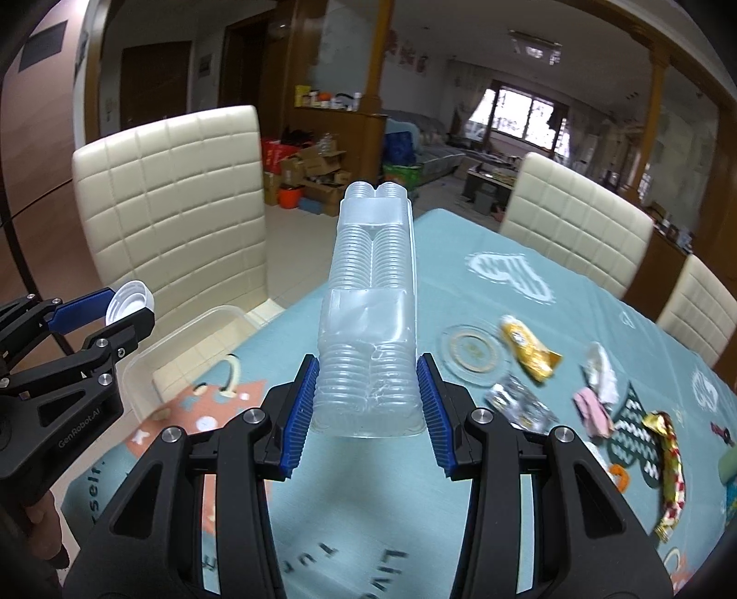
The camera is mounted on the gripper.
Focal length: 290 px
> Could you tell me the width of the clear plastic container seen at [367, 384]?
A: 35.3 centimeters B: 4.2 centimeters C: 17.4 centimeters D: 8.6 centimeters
B: 4.2 centimeters
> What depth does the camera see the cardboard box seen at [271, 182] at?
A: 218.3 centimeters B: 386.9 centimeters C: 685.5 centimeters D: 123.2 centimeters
A: 218.3 centimeters
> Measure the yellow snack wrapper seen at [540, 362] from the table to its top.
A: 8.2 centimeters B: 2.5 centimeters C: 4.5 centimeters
B: 2.5 centimeters
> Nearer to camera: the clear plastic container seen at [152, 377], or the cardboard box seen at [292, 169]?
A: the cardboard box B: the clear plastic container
B: the clear plastic container
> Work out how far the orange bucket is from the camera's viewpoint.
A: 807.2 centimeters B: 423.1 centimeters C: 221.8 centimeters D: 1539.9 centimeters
C: 221.8 centimeters
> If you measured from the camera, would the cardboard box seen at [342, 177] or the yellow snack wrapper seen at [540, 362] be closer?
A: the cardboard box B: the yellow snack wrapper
B: the yellow snack wrapper
